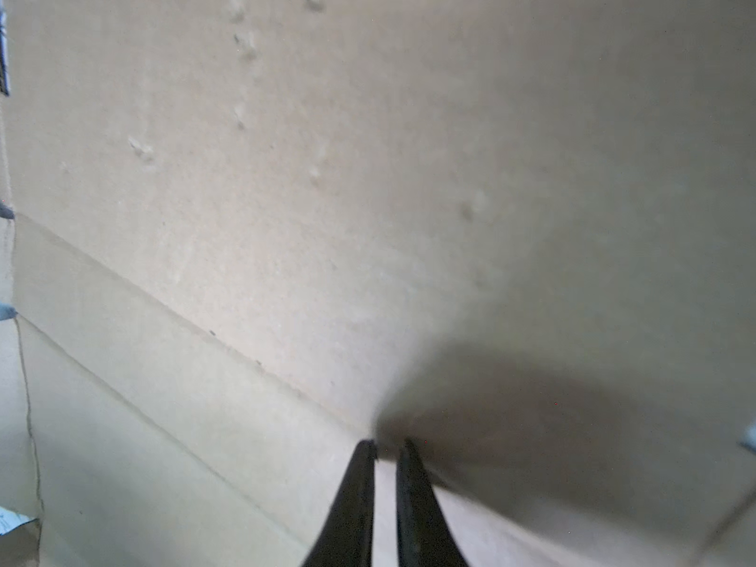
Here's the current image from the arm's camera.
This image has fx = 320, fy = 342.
1. For the fingers to point straight at the cardboard at (341, 196), how much horizontal and vertical travel is needed? Use cm. Round it.
1 centimeter to the left and 7 centimeters up in the end effector's frame.
2. How much approach distance remains between the fingertips and the cardboard at (341, 196)? Use cm. Round it.
2 centimeters forward.
